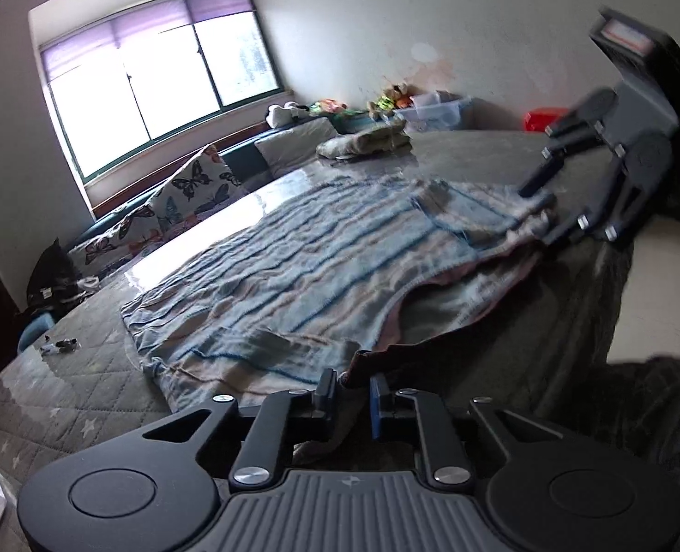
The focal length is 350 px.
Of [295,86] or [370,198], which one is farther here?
[295,86]

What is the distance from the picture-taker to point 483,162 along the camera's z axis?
489 millimetres

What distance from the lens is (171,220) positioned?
6.000 feet

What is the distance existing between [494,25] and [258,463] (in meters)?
2.177

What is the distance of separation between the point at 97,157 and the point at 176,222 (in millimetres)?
1318

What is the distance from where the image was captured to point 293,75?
2.884m

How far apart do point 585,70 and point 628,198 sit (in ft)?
5.875

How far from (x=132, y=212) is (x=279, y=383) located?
1972 millimetres

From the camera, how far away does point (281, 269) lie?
370 mm

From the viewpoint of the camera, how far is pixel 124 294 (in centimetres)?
49.2

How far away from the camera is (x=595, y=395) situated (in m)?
0.141

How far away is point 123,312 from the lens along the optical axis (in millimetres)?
403

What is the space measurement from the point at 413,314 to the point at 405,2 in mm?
2372

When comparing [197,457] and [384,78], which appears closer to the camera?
[197,457]

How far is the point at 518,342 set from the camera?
0.186 m

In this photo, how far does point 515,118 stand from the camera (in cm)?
167.2

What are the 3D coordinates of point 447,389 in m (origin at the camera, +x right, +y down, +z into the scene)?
(0.059, 0.063, 0.176)

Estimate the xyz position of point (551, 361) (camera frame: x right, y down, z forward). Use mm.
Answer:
(122, 48, 167)

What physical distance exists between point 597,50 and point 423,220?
176.0cm

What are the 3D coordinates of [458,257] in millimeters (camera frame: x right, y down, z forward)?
(98, -16, 273)

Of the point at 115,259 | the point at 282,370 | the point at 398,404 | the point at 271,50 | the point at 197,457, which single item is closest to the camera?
the point at 197,457

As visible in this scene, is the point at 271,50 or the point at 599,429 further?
the point at 271,50

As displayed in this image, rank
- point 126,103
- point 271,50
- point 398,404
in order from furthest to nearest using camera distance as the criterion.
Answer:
point 271,50 > point 126,103 > point 398,404
